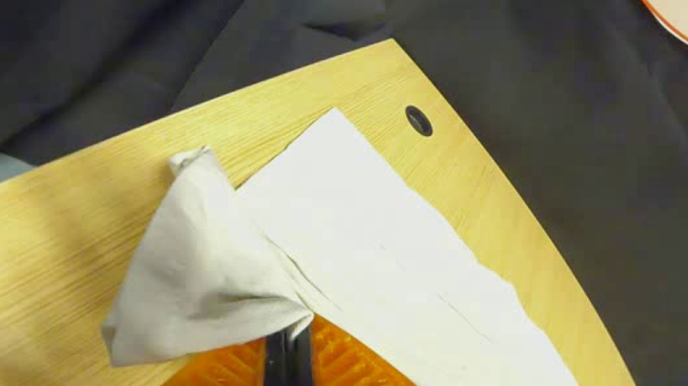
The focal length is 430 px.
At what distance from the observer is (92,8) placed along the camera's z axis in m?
0.473

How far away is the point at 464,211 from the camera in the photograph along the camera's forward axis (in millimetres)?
544

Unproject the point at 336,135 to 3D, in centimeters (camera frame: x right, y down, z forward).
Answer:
(-0.7, -6.6, 42.0)

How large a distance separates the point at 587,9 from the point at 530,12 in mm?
95

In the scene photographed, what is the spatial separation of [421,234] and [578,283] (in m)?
0.519

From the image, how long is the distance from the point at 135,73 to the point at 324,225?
0.548 m

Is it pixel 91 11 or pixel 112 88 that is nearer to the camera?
pixel 91 11

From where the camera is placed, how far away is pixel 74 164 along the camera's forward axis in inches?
9.46

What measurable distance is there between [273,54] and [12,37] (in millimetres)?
407

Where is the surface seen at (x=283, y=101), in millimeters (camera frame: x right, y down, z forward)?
(-60, -105, 411)

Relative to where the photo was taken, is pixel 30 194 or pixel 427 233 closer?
pixel 30 194

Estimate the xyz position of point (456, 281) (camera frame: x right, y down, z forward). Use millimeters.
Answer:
(124, 112, 441)

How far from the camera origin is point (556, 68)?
0.565 m

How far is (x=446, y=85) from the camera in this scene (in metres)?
0.685

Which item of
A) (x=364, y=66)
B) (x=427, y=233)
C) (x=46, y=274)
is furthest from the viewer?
(x=364, y=66)

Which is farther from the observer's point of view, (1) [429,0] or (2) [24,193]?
(1) [429,0]

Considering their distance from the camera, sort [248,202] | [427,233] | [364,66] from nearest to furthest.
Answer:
1. [248,202]
2. [427,233]
3. [364,66]

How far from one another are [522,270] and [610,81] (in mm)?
342

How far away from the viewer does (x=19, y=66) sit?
47.8cm

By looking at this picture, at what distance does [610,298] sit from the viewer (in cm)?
70.8

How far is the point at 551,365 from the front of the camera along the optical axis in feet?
1.633

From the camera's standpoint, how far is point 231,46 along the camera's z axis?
24.18 inches

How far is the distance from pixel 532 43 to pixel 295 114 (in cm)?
41.4
